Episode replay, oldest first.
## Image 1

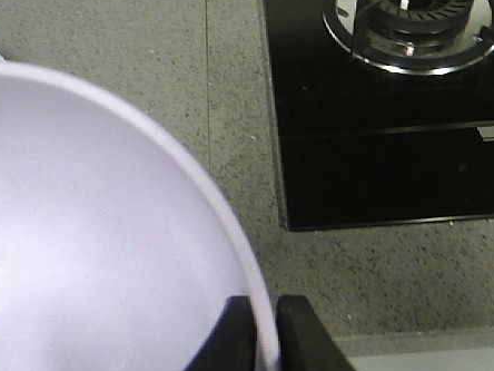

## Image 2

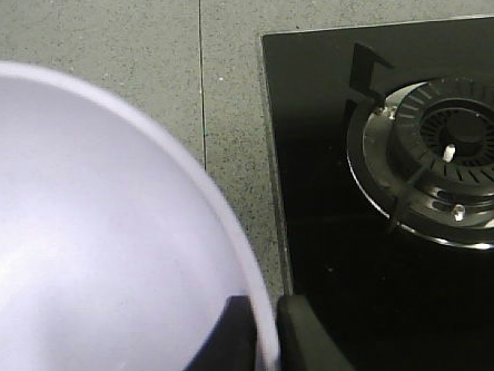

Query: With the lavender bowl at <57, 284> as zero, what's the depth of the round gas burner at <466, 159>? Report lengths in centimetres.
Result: about 25.9 centimetres
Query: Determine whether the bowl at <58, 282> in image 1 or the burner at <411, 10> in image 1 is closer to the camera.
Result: the bowl
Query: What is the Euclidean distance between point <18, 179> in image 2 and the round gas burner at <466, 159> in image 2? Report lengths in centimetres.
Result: about 35.0 centimetres
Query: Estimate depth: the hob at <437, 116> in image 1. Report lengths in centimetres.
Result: about 46.8 centimetres
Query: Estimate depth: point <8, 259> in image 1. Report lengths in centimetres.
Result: about 15.9 centimetres
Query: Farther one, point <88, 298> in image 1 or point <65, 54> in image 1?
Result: point <65, 54> in image 1
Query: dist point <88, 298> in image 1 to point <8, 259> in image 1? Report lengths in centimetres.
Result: about 2.6 centimetres
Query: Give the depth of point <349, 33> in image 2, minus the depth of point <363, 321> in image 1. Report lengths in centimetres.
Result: 16.6 centimetres
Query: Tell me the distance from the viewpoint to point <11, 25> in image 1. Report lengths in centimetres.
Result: about 56.8 centimetres
